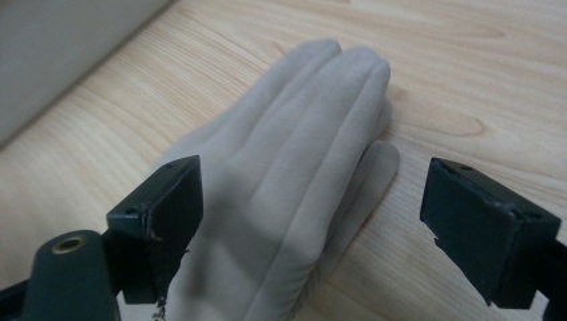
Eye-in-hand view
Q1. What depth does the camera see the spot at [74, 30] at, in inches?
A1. 8.6 in

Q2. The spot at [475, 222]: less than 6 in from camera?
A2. yes

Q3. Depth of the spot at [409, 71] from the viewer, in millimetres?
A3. 164 mm

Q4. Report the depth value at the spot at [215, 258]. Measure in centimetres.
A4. 10.5 cm

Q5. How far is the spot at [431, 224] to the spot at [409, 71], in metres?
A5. 0.103 m

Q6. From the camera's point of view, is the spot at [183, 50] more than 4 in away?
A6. yes

